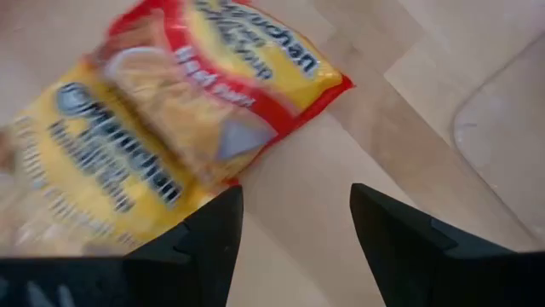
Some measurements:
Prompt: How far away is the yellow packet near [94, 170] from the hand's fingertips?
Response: 0.132 m.

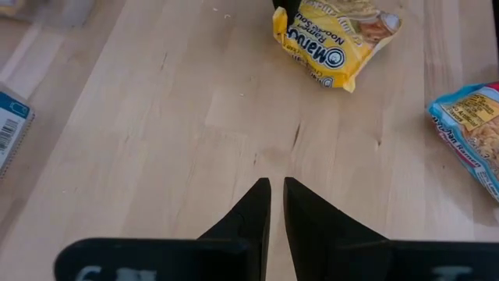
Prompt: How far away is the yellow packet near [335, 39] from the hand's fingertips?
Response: 0.223 m.

